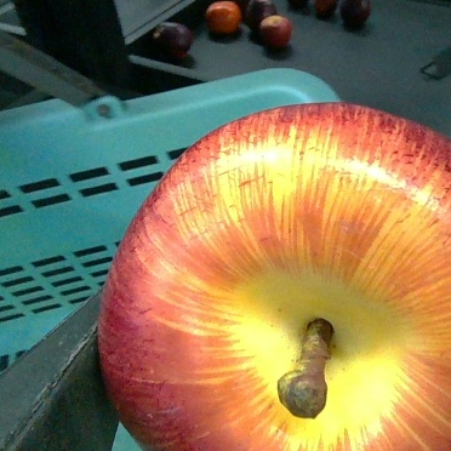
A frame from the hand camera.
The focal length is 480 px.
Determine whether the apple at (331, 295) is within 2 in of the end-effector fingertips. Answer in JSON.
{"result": true}
